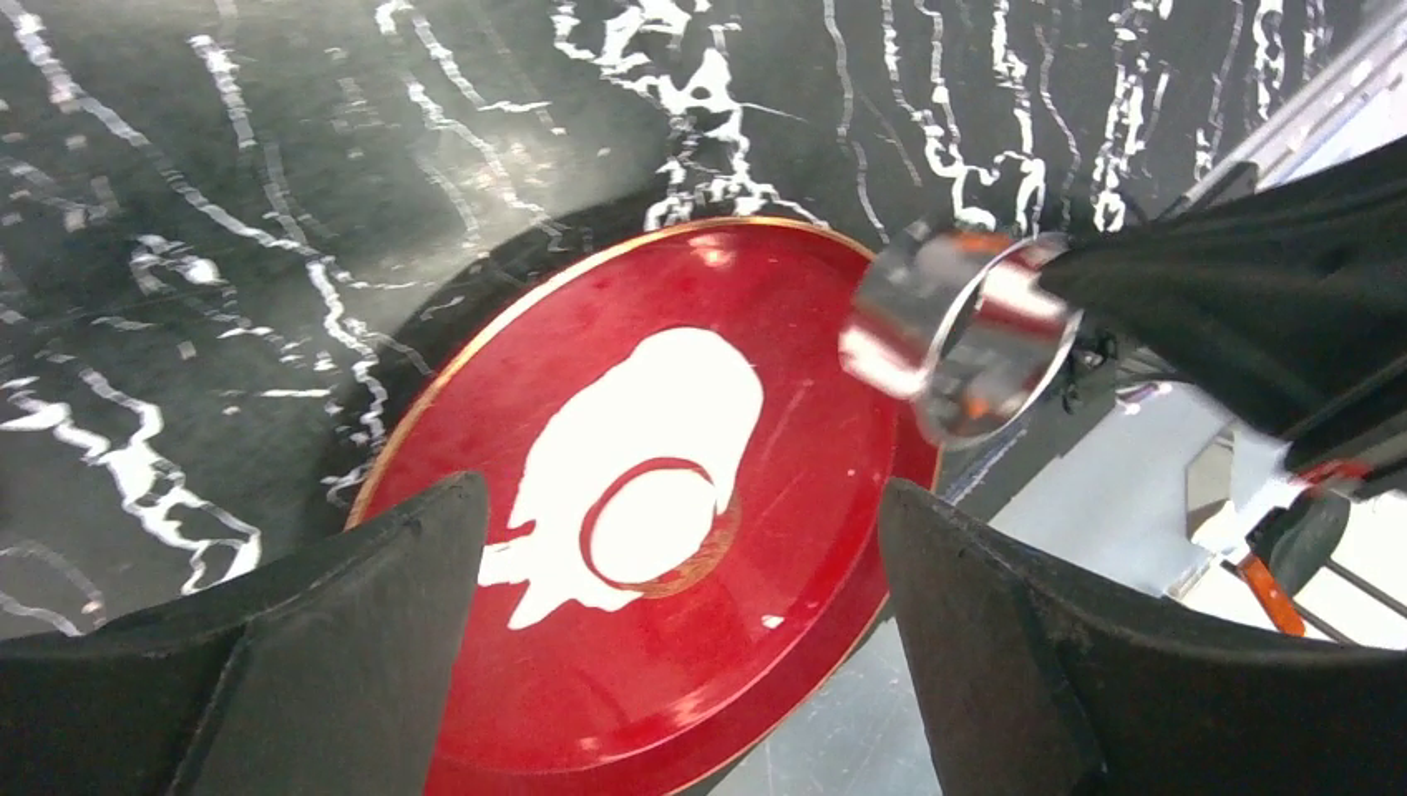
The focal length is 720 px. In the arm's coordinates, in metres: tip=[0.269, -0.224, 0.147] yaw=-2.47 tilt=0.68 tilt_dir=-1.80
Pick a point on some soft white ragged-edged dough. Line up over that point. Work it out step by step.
Soft white ragged-edged dough: pixel (664, 398)
Spot straight below the gripper: (481, 311)
Offset right in the image ≈ 0.068 m
Offset up in the image ≈ -0.049 m
Image right, in the arm's axes = (cos(yaw), sin(yaw)) = (cos(-2.47), sin(-2.47)) = (-0.783, -0.622)
Image up, in the arm's axes = (-sin(yaw), cos(yaw)) = (0.622, -0.783)
Move = offset right * image right + offset up * image up = 0.068 * (-0.783, -0.622) + (-0.049) * (0.622, -0.783) = (-0.084, -0.004) m
Goal = tip + move = (0.269, -0.224) + (-0.084, -0.004) = (0.185, -0.228) m
Length of the move = sqrt((-0.084)^2 + (-0.004)^2) = 0.084 m
Lined up before moving (within 0.02 m)? 0.084 >= 0.02, so no
